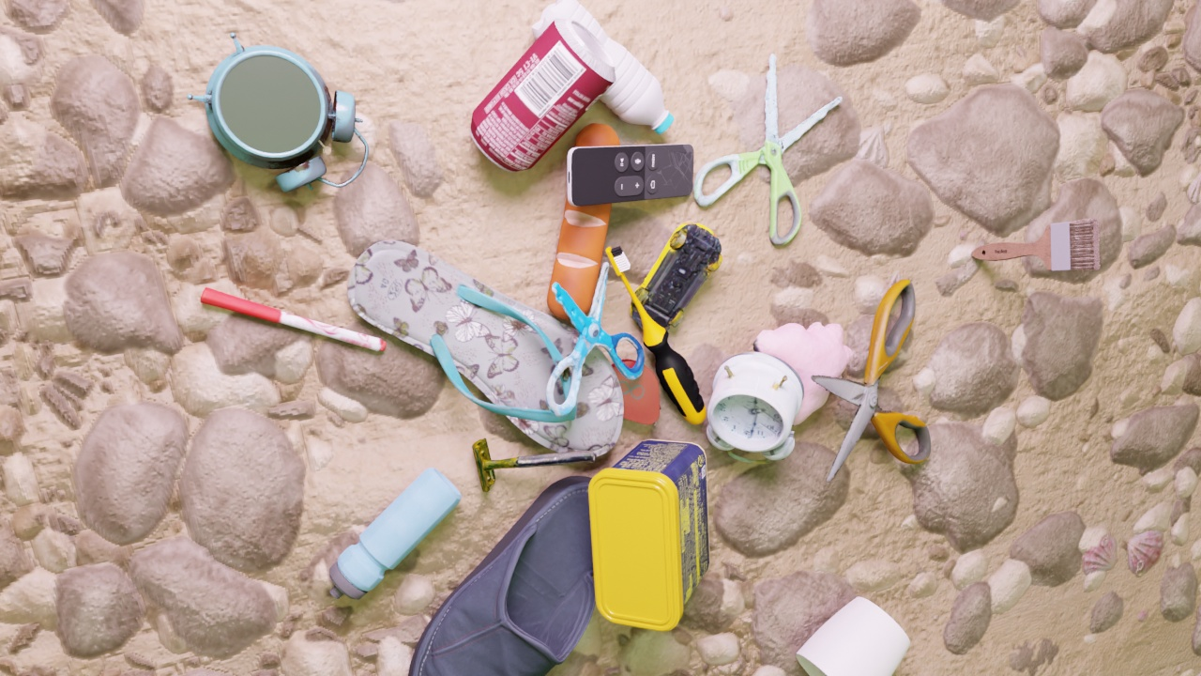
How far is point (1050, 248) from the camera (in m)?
0.811
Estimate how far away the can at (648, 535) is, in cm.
74.9
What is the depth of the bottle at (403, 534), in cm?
71.6
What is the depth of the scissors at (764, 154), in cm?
78.0
